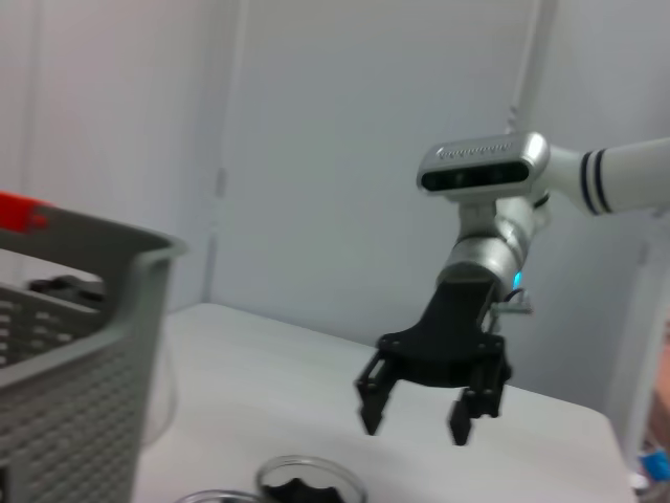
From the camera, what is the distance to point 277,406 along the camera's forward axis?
66.1cm

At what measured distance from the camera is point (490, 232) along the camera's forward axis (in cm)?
53.8

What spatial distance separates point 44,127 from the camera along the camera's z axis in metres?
0.60

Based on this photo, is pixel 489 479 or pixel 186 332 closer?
pixel 489 479

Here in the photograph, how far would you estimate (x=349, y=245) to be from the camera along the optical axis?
0.94 m

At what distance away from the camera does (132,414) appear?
0.36 metres

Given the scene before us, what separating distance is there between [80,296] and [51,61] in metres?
0.24

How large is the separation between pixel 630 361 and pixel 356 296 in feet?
1.27

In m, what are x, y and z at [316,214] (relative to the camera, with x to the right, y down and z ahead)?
(-0.017, -0.062, 0.940)

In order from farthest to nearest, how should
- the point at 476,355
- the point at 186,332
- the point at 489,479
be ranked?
the point at 186,332, the point at 489,479, the point at 476,355

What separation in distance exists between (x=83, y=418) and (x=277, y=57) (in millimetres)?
711

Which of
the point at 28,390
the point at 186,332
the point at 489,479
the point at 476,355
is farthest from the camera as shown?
the point at 186,332

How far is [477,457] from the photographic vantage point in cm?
63.0

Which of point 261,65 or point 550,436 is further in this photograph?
point 261,65

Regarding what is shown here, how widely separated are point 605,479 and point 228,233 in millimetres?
599

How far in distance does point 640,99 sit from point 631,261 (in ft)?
0.70

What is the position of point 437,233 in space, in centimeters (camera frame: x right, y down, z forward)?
(15.5, -3.2, 90.9)

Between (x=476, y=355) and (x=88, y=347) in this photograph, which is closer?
(x=88, y=347)

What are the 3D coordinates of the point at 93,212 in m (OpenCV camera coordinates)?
(-0.255, -0.047, 0.696)

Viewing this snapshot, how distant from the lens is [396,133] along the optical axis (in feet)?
2.96

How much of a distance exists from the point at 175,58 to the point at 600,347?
0.68m

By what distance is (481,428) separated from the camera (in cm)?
70.4

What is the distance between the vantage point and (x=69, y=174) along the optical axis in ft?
2.13
